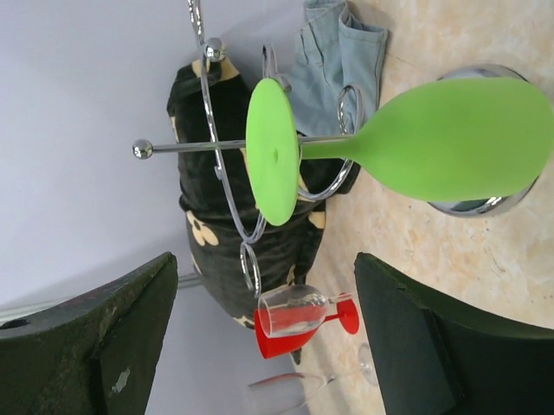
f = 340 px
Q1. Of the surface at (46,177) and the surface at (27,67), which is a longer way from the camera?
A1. surface at (46,177)

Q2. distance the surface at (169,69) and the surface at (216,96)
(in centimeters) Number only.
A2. 11.2

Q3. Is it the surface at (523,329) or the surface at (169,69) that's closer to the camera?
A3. surface at (523,329)

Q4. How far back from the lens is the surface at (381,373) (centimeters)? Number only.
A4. 11.4

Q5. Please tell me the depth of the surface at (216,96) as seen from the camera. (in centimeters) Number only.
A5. 60.1

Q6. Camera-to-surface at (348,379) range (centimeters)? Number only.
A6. 65.3

